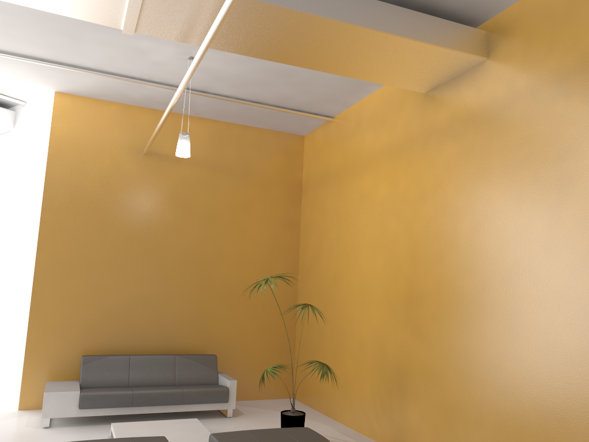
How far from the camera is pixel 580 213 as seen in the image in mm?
3944

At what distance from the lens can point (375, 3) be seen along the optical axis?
14.9 ft

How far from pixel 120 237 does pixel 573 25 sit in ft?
20.6

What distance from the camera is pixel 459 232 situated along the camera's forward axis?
16.9ft

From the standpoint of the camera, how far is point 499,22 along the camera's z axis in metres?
4.93

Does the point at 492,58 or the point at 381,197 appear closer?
the point at 492,58

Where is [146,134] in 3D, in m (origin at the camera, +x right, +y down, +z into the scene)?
(-2.30, -1.34, 7.96)

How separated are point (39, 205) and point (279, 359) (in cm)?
438

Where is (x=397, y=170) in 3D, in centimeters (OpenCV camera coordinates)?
(127, -62, 629)

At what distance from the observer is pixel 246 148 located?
28.2 ft

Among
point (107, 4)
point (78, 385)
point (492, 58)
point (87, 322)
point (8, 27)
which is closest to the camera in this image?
point (107, 4)

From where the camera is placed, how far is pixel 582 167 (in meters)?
3.96

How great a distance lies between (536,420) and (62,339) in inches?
238

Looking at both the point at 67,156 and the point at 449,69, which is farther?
the point at 67,156

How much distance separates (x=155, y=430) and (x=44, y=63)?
4.67m

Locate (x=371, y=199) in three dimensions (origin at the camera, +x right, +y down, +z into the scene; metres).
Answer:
(1.03, -0.29, 6.77)

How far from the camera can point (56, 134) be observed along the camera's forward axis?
24.4 feet

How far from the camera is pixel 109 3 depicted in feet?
13.7

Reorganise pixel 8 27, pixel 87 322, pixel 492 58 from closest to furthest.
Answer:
1. pixel 492 58
2. pixel 8 27
3. pixel 87 322

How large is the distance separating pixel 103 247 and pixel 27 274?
1063 mm

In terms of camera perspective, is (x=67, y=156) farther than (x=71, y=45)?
Yes

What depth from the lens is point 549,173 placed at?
167 inches

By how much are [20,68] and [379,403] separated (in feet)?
20.7
